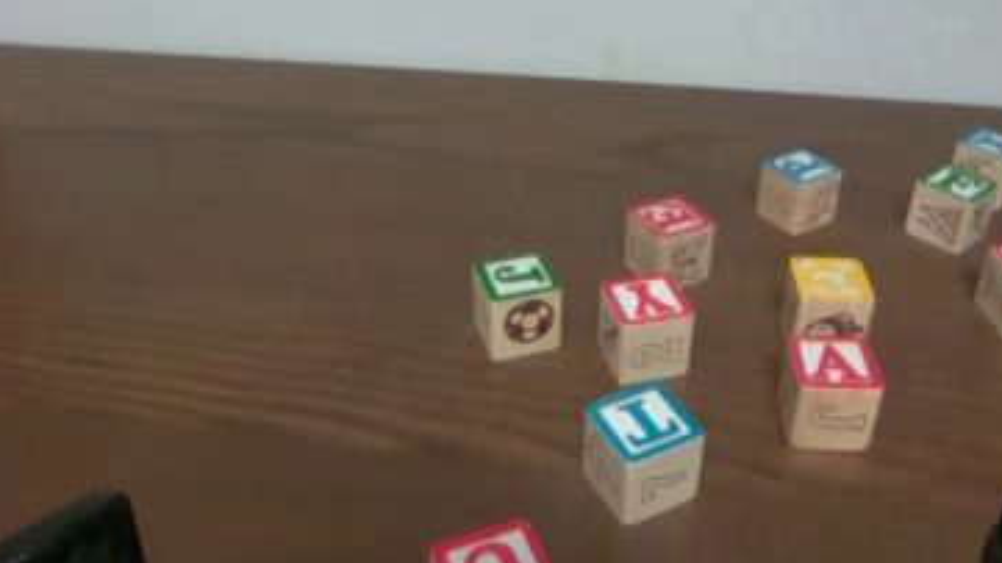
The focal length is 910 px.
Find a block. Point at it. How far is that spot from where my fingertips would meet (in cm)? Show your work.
Where the fingertips would meet: at (549, 544), depth ~ 9.5 cm
Block: at (642, 428), depth ~ 29.7 cm
Forward = object depth - fingertip depth = 29.7 - 9.5 = 20.2 cm
Right of the fingertips ~ 2.8 cm
Down from the fingertips ~ 3.3 cm
Total distance = sqrt(forward**2 + right**2 + down**2) = sqrt(20.2**2 + 2.8**2 + 3.3**2) = 20.7 cm
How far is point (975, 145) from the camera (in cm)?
47.5
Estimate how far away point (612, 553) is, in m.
0.291
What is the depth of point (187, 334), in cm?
38.2
